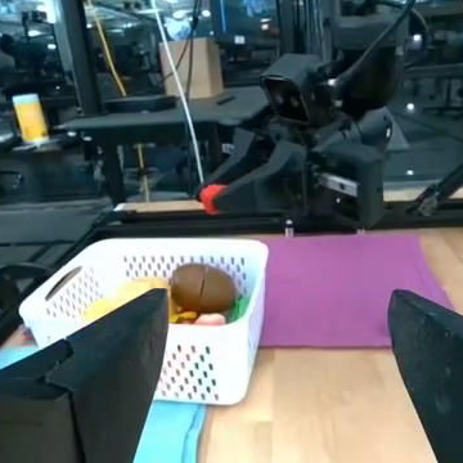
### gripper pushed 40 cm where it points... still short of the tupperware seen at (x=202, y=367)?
No

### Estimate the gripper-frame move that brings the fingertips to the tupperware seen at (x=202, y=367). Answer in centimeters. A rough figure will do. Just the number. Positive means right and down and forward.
[-4, 15, 16]

